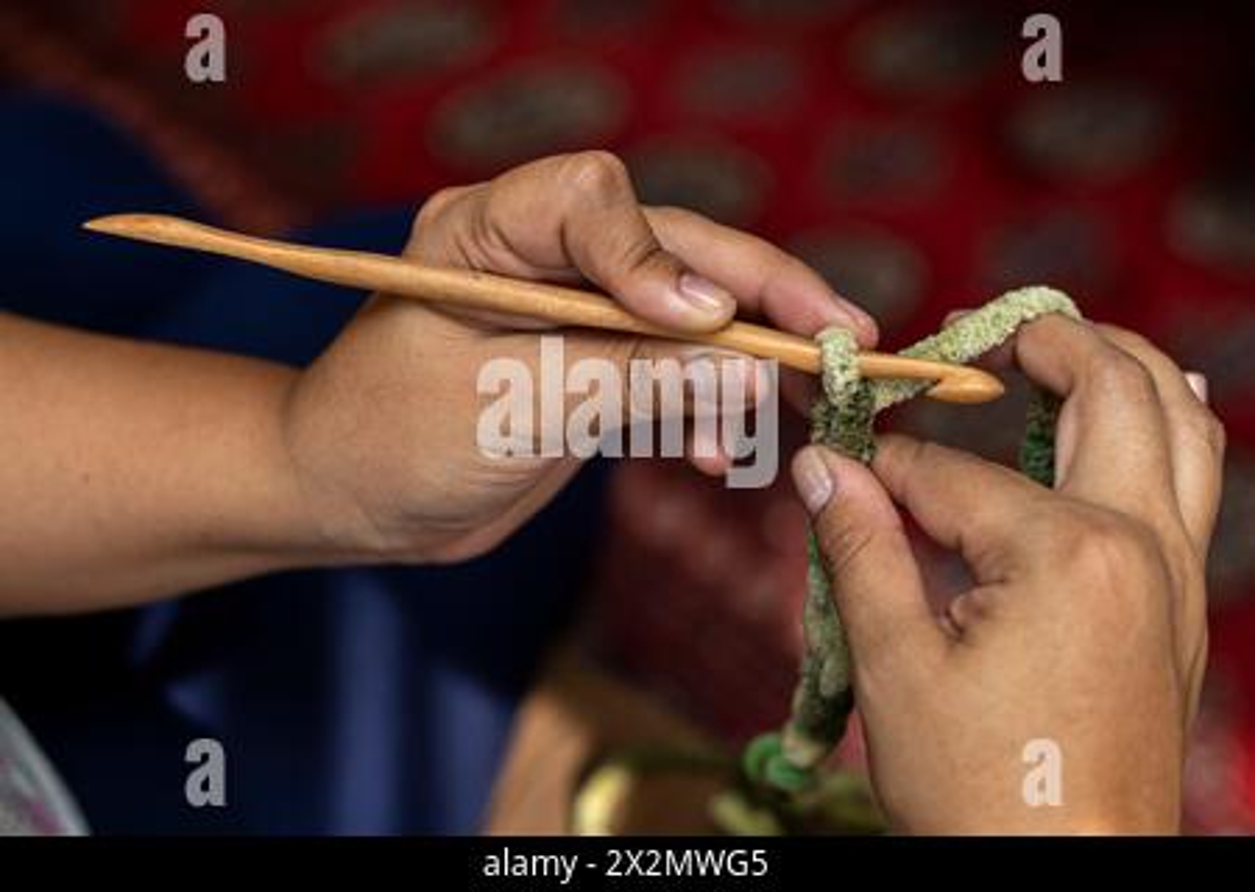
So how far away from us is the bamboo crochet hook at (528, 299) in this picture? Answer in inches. 20.7
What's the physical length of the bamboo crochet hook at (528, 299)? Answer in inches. 8.5
